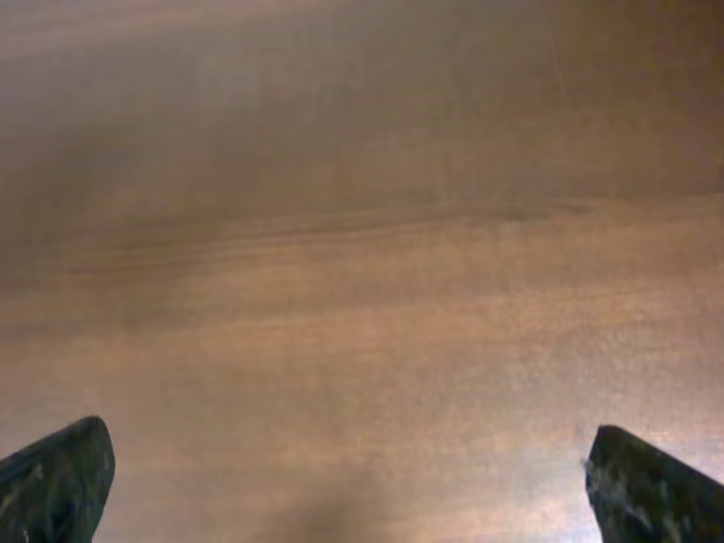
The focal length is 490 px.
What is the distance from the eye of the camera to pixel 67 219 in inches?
18.31

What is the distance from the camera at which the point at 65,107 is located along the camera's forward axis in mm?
506

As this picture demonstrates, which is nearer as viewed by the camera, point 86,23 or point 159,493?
point 159,493

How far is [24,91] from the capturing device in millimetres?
518

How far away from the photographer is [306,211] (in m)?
0.447

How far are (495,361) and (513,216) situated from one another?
0.128 meters

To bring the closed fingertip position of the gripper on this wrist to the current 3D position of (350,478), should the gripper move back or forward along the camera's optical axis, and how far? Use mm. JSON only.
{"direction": "forward", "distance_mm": 281}

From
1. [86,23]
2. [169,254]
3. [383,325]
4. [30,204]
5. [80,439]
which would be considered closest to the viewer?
[80,439]

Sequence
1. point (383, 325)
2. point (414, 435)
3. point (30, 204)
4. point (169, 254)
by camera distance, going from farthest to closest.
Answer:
point (30, 204) > point (169, 254) > point (383, 325) > point (414, 435)

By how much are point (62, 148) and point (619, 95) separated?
54.9 cm

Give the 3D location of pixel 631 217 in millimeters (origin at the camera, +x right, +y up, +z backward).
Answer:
(230, 46, -422)

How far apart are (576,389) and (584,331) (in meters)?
0.048

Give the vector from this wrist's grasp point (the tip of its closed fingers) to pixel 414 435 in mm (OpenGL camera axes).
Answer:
(42, -93, -287)

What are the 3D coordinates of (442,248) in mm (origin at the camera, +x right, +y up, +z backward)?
(69, 20, -426)

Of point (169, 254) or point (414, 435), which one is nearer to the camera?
point (414, 435)

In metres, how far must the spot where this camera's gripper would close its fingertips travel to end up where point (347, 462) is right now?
0.307

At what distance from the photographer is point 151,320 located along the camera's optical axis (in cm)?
42.7

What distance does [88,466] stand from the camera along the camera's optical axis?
87 mm

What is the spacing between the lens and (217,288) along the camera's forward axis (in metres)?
0.431

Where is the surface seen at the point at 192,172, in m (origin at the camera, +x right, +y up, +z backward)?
(-0.164, 0.096, -0.469)

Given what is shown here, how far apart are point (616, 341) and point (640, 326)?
0.93 inches

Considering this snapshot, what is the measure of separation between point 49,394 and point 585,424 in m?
0.443

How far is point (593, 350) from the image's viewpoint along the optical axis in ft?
1.282

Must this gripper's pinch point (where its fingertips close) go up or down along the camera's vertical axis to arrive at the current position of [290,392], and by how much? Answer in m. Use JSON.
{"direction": "down", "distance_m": 0.065}

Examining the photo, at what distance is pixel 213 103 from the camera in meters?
0.492

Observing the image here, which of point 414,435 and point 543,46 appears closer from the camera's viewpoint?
point 414,435

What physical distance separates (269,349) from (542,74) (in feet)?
1.191
